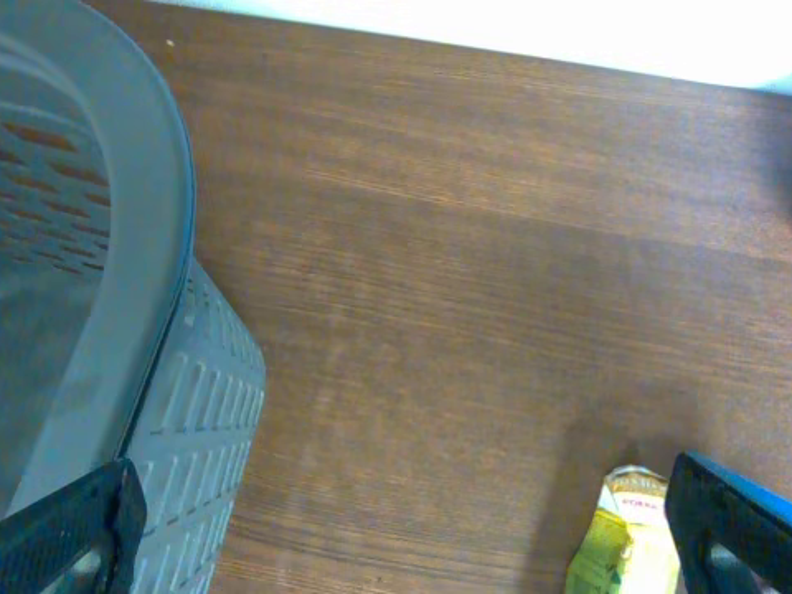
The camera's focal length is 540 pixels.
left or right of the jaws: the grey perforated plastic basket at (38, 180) left
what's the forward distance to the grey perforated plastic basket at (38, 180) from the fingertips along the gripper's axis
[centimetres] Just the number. 17.6
